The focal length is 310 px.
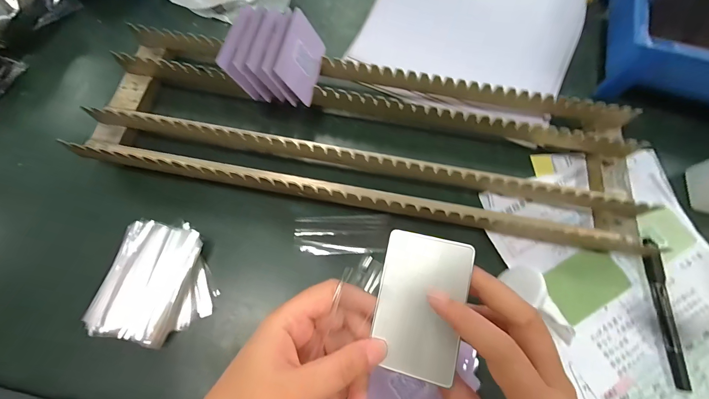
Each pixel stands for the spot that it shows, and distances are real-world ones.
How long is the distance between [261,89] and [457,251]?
0.243m

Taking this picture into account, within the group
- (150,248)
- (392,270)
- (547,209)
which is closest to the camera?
(392,270)

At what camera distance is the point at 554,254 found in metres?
0.317

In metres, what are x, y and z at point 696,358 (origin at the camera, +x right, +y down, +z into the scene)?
(0.319, 0.148, 0.289)

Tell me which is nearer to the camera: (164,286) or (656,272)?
(164,286)

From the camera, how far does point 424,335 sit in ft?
0.633

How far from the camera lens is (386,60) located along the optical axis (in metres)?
0.415

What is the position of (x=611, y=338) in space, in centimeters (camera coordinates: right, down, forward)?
(24.2, 13.1, 29.3)

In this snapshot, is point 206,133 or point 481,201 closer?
point 206,133

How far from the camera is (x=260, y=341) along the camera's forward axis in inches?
7.37

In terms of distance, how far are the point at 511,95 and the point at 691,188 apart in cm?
23.4

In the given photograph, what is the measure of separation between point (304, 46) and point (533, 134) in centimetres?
25.7

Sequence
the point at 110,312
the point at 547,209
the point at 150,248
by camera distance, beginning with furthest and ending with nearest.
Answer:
1. the point at 547,209
2. the point at 150,248
3. the point at 110,312

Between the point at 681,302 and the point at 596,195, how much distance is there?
0.463 ft

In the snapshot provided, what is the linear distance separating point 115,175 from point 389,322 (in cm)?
33.0

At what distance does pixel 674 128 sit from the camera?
1.276 ft

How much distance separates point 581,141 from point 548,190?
0.079 m

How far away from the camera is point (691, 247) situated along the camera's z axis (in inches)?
12.88

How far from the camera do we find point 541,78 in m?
0.396

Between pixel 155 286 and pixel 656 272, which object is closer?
pixel 155 286

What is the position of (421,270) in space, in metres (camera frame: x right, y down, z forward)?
(0.044, 0.046, 0.202)

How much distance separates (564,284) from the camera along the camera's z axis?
309 millimetres

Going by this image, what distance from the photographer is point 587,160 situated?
360 mm
